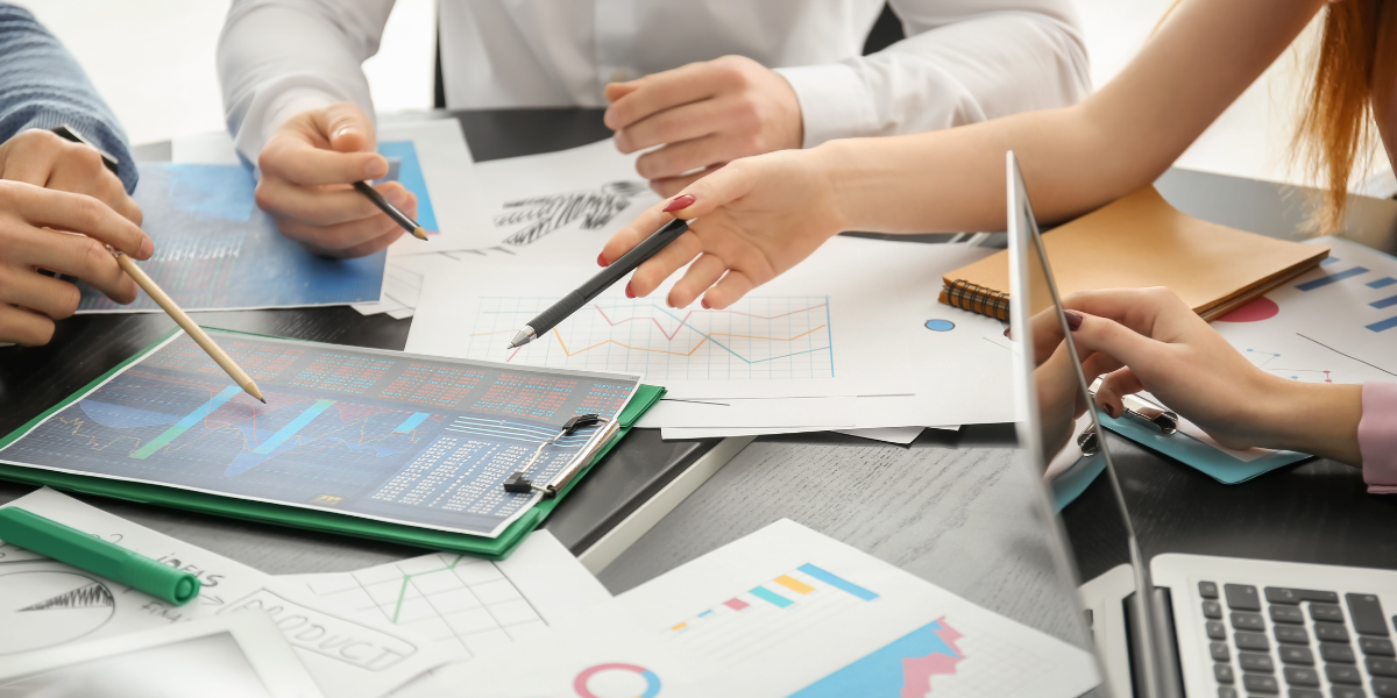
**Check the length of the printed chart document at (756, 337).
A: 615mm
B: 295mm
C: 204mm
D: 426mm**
B

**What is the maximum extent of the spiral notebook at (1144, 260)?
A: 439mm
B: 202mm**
B

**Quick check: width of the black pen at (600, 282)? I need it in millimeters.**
8mm

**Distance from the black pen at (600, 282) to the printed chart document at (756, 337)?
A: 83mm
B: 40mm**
A

